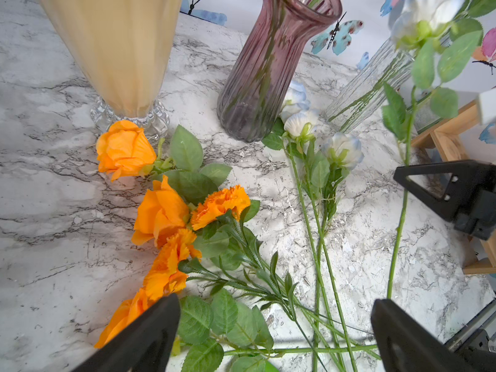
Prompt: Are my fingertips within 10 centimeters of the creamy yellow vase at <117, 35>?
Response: No.

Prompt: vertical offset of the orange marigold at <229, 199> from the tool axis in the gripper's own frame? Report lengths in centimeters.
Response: down by 3.0

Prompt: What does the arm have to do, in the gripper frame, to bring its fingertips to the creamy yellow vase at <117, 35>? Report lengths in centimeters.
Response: left by 12.2, up by 11.5 and forward by 13.3

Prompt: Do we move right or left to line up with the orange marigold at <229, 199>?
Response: left

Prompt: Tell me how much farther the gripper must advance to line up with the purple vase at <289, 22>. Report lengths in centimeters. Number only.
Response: 20.0

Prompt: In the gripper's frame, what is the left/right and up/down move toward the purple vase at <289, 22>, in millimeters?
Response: right by 15 and up by 134

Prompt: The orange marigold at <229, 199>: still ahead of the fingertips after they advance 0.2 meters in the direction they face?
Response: No.

